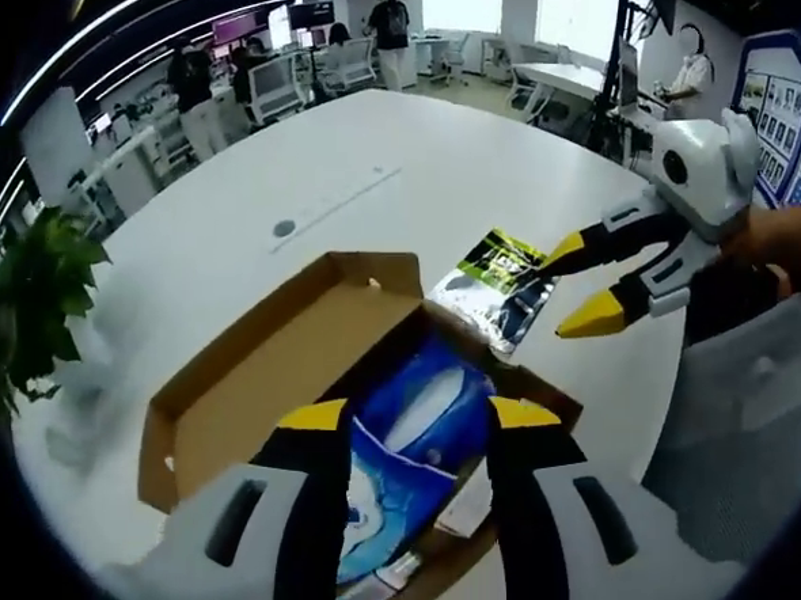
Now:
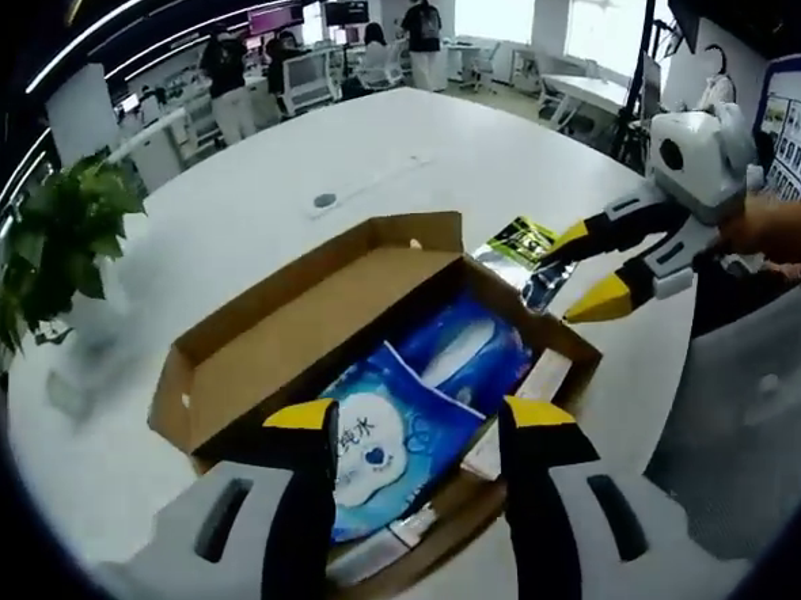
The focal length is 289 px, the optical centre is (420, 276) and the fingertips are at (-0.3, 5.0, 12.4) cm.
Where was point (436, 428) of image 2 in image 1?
[407, 489]
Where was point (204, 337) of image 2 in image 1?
[178, 393]
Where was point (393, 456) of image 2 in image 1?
[368, 515]
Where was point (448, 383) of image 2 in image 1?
[416, 445]
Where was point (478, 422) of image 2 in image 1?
[450, 483]
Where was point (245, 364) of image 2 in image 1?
[220, 419]
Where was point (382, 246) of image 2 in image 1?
[343, 281]
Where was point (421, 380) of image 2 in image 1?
[386, 448]
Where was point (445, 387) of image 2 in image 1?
[413, 449]
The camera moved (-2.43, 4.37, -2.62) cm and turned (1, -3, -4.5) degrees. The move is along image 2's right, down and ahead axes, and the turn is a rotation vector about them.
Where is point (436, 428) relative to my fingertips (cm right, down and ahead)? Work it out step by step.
In image 1: (407, 489)
Lens distortion: too large to triangulate
Depth: about 19.0 cm
Right of the camera: about 1.2 cm
Down from the camera: about 11.1 cm
Offset = (right, down, depth) - fingertips = (1.2, 11.1, 19.0) - (-0.3, 5.0, 12.4) = (1.5, 6.1, 6.6) cm
Would closing now pinch that exact spot? no
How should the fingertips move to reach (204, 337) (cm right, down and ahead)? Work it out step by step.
In image 1: (178, 393)
Lens distortion: too large to triangulate
Depth: about 24.9 cm
Right of the camera: about -24.1 cm
Down from the camera: about 6.8 cm
Offset = (right, down, depth) - fingertips = (-24.1, 6.8, 24.9) - (-0.3, 5.0, 12.4) = (-23.8, 1.8, 12.5) cm
Would closing now pinch that exact spot? no
